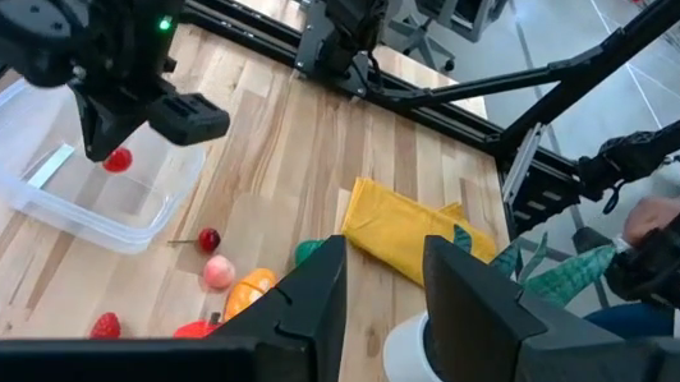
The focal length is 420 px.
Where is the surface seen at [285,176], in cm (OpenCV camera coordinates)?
(-7.1, -1.9, 55.3)

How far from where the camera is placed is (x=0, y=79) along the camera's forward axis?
0.45 metres

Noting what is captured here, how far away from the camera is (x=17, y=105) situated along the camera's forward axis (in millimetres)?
375

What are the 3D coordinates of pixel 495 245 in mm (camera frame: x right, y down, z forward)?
(250, 88, 659)

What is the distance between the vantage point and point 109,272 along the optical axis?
0.40 meters

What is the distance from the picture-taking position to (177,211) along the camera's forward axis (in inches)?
18.15

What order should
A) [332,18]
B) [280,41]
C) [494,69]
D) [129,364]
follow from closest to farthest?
[129,364]
[332,18]
[280,41]
[494,69]

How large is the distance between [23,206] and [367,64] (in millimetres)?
526

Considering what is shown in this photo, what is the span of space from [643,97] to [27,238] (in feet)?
16.60

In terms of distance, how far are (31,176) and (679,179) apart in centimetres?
441.5

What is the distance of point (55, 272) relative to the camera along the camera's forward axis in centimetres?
38.1

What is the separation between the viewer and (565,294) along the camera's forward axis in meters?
0.38

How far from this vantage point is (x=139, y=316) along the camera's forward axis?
391 millimetres

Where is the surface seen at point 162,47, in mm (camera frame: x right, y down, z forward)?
(-121, -98, 285)

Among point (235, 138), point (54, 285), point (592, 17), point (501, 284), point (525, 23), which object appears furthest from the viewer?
point (592, 17)

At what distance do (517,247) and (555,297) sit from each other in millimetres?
56

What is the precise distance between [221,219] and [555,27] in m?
4.24

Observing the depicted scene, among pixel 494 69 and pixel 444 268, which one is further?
pixel 494 69

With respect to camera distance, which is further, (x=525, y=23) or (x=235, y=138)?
(x=525, y=23)

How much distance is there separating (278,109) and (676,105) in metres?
5.45

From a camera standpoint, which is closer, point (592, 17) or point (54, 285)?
point (54, 285)

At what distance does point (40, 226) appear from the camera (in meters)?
0.40

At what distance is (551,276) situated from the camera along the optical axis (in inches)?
14.92
